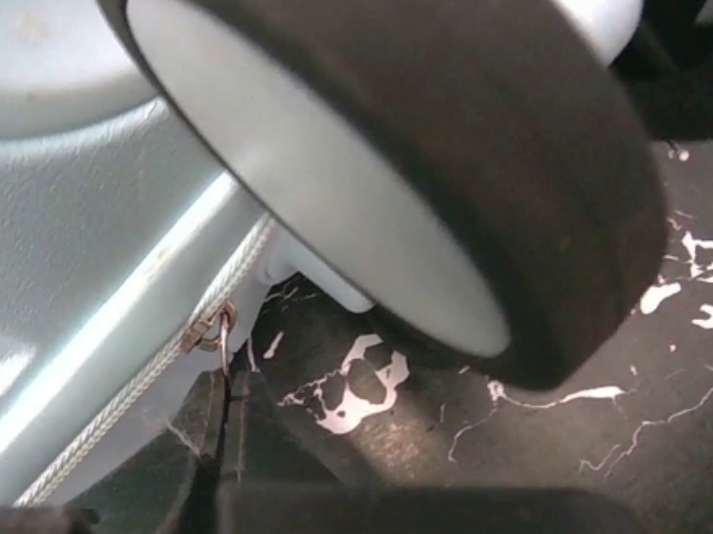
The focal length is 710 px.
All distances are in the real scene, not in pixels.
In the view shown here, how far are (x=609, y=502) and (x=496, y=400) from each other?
209 millimetres

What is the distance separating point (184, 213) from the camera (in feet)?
0.413

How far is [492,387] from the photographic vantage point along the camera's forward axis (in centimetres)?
24.1

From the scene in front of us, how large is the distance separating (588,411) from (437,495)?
21.7cm

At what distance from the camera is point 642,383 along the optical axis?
9.34 inches

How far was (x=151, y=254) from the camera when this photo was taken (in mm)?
127

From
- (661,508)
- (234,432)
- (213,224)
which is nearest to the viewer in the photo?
(234,432)

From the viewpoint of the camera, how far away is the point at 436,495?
3.4 centimetres

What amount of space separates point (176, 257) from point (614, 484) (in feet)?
0.554

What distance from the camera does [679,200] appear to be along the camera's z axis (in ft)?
0.831

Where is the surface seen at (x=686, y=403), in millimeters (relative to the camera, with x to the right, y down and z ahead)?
(103, 44, 234)

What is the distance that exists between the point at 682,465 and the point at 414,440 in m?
0.082

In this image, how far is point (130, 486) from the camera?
0.080 metres

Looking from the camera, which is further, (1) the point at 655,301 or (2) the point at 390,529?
(1) the point at 655,301

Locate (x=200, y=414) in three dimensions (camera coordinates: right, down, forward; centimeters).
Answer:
(-2.5, 2.4, 11.1)

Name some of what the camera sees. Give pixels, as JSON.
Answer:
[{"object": "zipper", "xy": [130, 388]}]

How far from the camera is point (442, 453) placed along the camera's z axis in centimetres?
23.7
